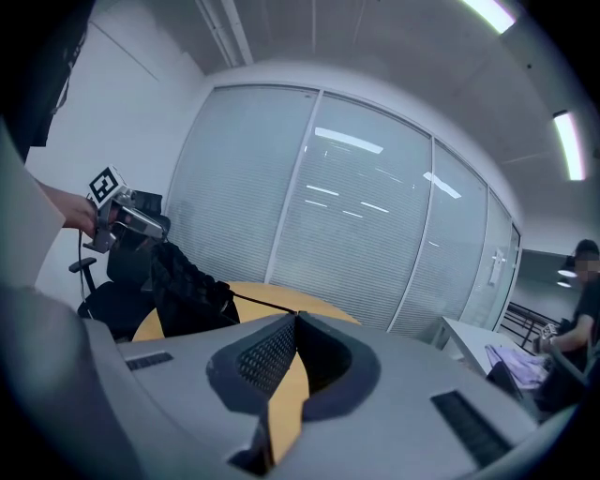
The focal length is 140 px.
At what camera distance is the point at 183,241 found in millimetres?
1015

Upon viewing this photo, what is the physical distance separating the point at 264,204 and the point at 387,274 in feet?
3.464

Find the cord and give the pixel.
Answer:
[252,300]

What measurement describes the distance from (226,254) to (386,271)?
1.231 meters

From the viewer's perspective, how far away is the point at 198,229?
100.0 centimetres

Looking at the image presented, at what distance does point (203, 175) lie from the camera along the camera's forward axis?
964 mm

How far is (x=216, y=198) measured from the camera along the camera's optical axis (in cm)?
97.5

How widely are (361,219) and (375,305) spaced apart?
2.243ft

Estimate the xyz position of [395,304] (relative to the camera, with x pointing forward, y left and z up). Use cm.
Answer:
(98.9, -79.7, -52.1)

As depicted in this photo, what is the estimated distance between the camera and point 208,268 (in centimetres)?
102.2

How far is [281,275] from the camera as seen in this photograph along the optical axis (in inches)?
39.24

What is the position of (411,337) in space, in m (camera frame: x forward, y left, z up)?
(1.005, -1.089, -0.930)

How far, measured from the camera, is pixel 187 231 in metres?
1.006

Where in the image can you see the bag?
(183, 287)

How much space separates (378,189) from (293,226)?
67.9 cm

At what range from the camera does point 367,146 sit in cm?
90.6
